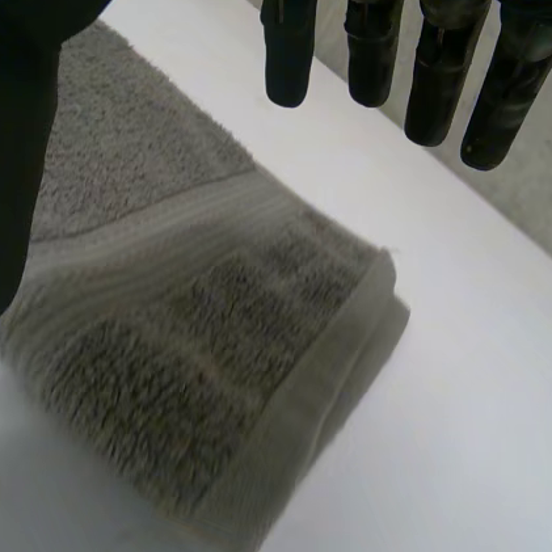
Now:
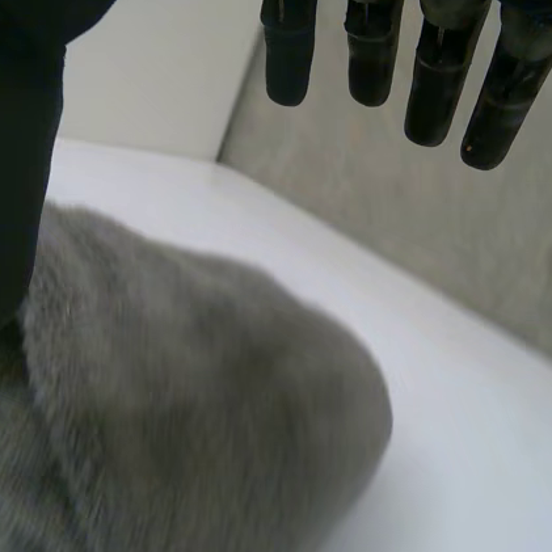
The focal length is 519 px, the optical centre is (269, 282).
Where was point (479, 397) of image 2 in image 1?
[256, 93]
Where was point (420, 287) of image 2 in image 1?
[240, 0]
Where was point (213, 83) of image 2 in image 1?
out of view
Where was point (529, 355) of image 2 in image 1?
[331, 77]
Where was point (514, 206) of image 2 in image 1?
out of view
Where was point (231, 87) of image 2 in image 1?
out of view
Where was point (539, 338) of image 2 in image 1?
[345, 63]
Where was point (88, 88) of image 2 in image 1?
out of view
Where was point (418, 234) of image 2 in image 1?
out of view
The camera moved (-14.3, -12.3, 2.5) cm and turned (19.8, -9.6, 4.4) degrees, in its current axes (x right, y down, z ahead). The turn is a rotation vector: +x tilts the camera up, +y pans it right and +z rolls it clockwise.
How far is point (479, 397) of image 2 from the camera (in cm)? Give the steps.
Same point in image 1: (256, 93)
Lens distortion: small
Without the rotation = (256, 93) rotated by (-19.8, 9.6, -4.4) degrees = (335, 278)
Parallax in x = 335 - 479 = -144 px
Pixels from centre = 335 - 269 = 66 px
Depth = (focal length × move right - pixels from centre × move ahead) / parallax = (519 × (-14.3) - 66 × 2.5) / (-144) = (-7421.7 - 165) / (-144) = -7586.7 / (-144) = 52.7 cm
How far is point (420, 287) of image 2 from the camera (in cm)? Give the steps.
Same point in image 1: (240, 0)
Lens distortion: small
Without the rotation = (240, 0) rotated by (-19.8, 9.6, -4.4) degrees = (314, 202)
Parallax in x = 314 - 420 = -106 px
Pixels from centre = 314 - 269 = 45 px
Depth = (focal length × move right - pixels from centre × move ahead) / parallax = (519 × (-14.3) - 45 × 2.5) / (-106) = (-7421.7 - 112.5) / (-106) = -7534.2 / (-106) = 71.1 cm
